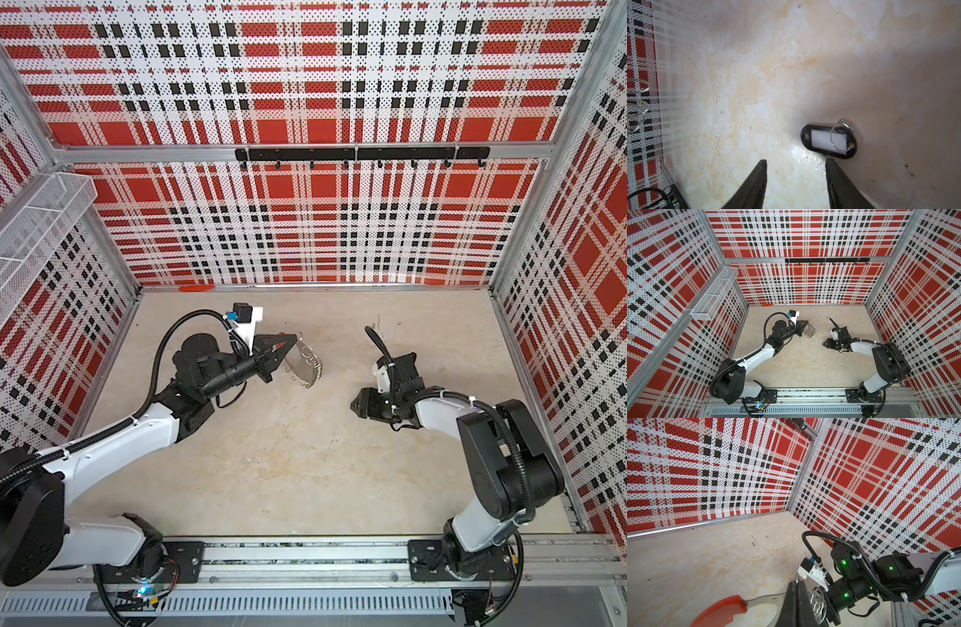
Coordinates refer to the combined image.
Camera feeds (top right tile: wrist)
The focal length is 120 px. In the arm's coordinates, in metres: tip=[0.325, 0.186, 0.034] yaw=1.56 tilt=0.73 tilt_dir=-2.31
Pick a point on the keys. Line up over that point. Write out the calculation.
Keys: pixel (827, 141)
Spot straight below the gripper: (807, 157)
Error right in the image ≈ 0.021 m
Error up in the image ≈ 0.019 m
Image right, in the arm's axes = (cos(yaw), sin(yaw)) = (cos(1.56), sin(1.56)) = (0.011, 1.000)
Image up, in the arm's axes = (-sin(yaw), cos(yaw)) = (-1.000, 0.011)
Move = error right * image right + error up * image up = 0.021 * (0.011, 1.000) + 0.019 * (-1.000, 0.011) = (-0.019, 0.021) m
New position = tip + move = (0.325, 0.186) + (-0.019, 0.021) = (0.306, 0.207) m
Length of the move = sqrt((-0.019)^2 + 0.021^2) = 0.028 m
Lined up to begin with (within 0.02 m)? 0.028 >= 0.02, so no
